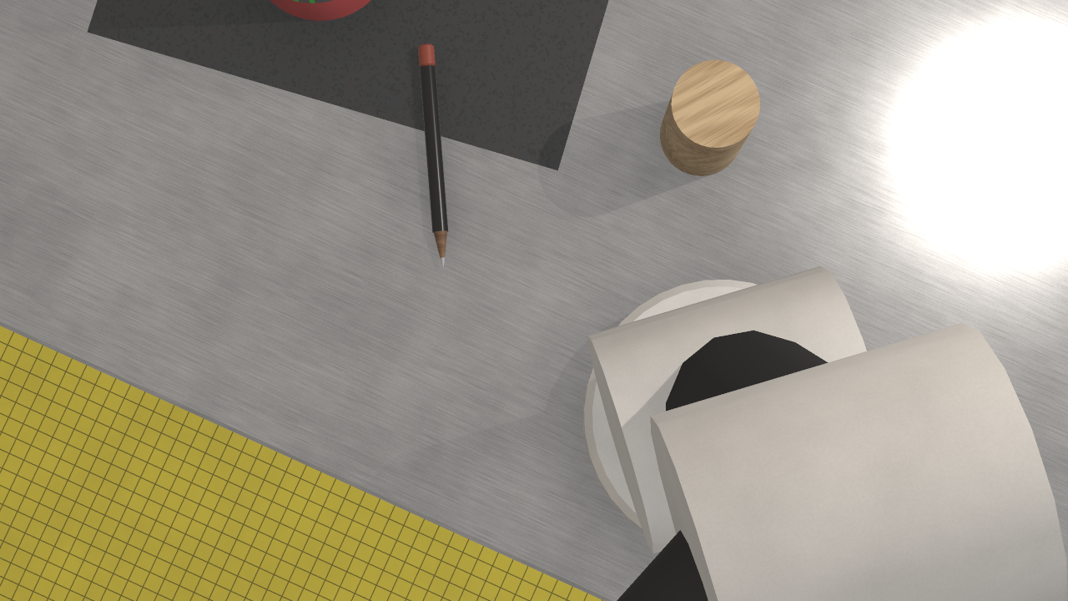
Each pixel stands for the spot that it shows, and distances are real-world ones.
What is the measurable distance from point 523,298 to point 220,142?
179 millimetres

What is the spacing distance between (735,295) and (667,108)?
121mm

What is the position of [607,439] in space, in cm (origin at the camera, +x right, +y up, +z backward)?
(3.7, -7.0, -108.1)

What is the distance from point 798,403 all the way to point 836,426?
0.018 m

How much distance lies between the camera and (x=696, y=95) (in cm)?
104.4

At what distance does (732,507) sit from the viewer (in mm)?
701

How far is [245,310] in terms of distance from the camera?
1.122 meters

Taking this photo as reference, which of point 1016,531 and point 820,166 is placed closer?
point 1016,531

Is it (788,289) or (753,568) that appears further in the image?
(788,289)

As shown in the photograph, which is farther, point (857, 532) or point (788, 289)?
point (788, 289)

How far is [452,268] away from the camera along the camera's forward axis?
1124mm

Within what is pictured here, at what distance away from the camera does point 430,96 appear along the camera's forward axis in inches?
44.26

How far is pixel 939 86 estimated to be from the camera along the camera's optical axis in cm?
113.5

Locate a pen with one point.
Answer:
(433, 147)

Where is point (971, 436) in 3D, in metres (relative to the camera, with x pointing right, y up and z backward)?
(0.143, -0.044, -0.704)

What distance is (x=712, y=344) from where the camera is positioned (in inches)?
37.71

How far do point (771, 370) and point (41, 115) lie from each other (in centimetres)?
47.0

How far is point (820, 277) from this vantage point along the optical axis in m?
0.989
